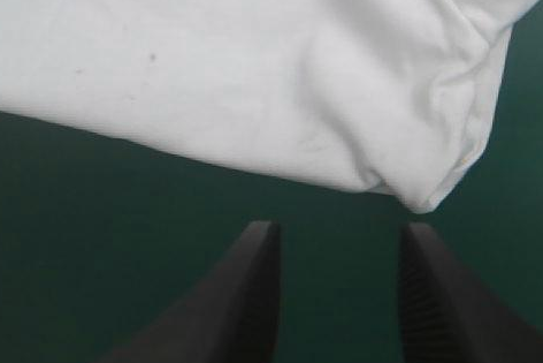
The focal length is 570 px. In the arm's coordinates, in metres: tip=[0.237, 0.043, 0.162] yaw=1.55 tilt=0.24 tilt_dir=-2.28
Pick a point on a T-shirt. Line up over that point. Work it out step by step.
T-shirt: at (301, 22)
Where the gripper would land: (373, 171)
Gap right in the image ≈ -0.029 m
Gap up in the image ≈ 0.046 m
Image right, in the arm's axes = (cos(yaw), sin(yaw)) = (cos(1.55), sin(1.55)) = (0.021, 1.000)
Image up, in the arm's axes = (-sin(yaw), cos(yaw)) = (-1.000, 0.021)
Move = gap right × image right + gap up × image up = -0.029 × (0.021, 1.000) + 0.046 × (-1.000, 0.021) = (-0.047, -0.028) m
New position = tip + move = (0.237, 0.043) + (-0.047, -0.028) = (0.190, 0.015) m
Length of the move = √((-0.047)² + (-0.028)²) = 0.055 m
Lined up before the move (within 0.02 m)? 0.055 ≥ 0.02, so no
